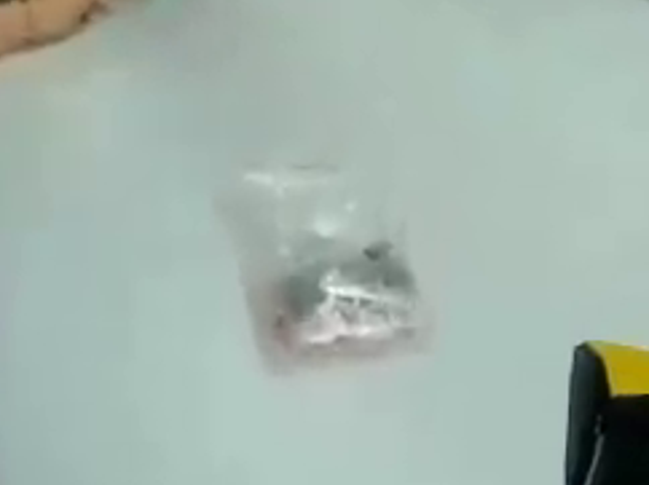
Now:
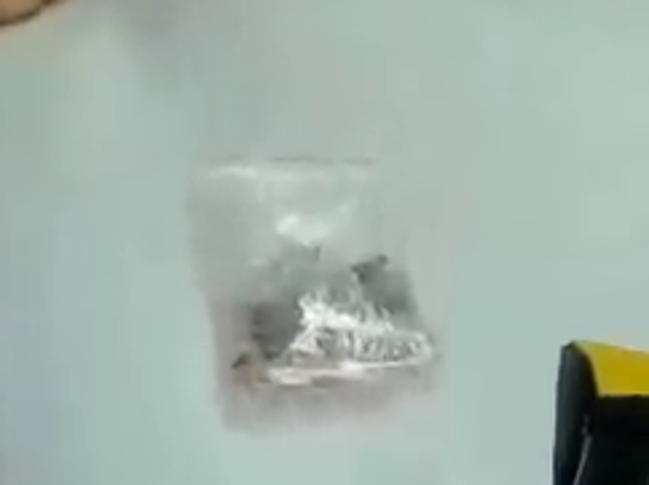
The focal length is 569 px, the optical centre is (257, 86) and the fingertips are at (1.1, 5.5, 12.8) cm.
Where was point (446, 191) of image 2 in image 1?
[437, 195]
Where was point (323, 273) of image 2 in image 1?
[338, 259]
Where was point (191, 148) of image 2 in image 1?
[209, 159]
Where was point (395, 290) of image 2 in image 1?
[398, 270]
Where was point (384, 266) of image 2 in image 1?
[389, 251]
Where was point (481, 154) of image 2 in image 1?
[467, 166]
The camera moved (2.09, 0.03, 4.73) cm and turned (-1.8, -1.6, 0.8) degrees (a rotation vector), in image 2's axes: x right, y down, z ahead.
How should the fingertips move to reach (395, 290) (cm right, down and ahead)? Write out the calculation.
Same point in image 1: (398, 270)
Lens distortion: large, but it mostly cancels out here
Corrected for the turn = (398, 270) rotated by (1.8, 1.6, -0.8) degrees = (416, 250)
Parallax in y = 250 - 290 = -40 px
Pixels from centre = 250 - 86 = 164 px
Depth = (focal length * move down - pixels from centre * move ahead) / parallax = (569 * 0.03 - 164 * 4.73) / (-40) = (17.07 - 775.72) / (-40) = -758.65 / (-40) = 19.0 cm
Right of the camera ~ 4.9 cm
Down from the camera ~ 7.3 cm
Offset = (right, down, depth) - fingertips = (4.9, 7.3, 19.0) - (1.1, 5.5, 12.8) = (3.8, 1.8, 6.2) cm
Between the fingers? no
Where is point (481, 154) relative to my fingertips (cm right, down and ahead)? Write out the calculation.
Same point in image 1: (467, 166)
Lens distortion: too large to triangulate
Estimated depth ~ 30.7 cm
Right of the camera ~ 12.8 cm
Down from the camera ~ 3.9 cm
Offset = (right, down, depth) - fingertips = (12.8, 3.9, 30.7) - (1.1, 5.5, 12.8) = (11.7, -1.6, 17.9) cm
Between the fingers? no
